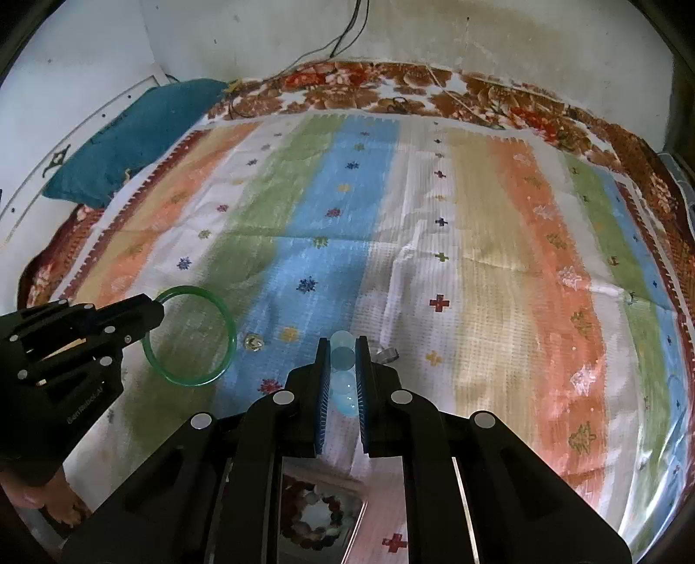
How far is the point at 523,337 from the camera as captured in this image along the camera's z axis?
0.227 metres

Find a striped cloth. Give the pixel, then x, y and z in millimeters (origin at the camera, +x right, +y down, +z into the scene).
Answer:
(478, 260), at (150, -27, 280)

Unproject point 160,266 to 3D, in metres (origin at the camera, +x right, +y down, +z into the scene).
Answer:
(-0.273, -0.025, 0.321)

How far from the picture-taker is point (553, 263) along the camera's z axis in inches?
10.67

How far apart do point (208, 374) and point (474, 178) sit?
452mm

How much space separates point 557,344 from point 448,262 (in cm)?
15.9

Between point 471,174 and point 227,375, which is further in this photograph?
point 471,174

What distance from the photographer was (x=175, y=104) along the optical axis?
22.33 inches

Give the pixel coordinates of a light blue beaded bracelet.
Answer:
[342,372]

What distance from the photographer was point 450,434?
2.61 inches

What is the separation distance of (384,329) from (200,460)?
0.213 metres

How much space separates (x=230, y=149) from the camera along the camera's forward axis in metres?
0.490

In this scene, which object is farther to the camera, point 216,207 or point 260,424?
point 216,207

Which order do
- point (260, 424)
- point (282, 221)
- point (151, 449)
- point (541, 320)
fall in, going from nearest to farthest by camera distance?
point (260, 424) → point (151, 449) → point (541, 320) → point (282, 221)

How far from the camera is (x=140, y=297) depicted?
0.457 ft

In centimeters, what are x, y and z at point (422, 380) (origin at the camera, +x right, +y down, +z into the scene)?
(6.6, 8.5, 21.6)

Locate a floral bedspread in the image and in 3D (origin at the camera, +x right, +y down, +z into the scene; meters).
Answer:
(347, 87), at (0.002, -0.567, 0.622)

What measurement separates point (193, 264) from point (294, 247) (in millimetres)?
147

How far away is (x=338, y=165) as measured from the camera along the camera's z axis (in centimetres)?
40.9

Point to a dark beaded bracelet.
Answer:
[316,516]

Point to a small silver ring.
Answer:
(253, 342)

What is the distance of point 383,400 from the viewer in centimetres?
8.0
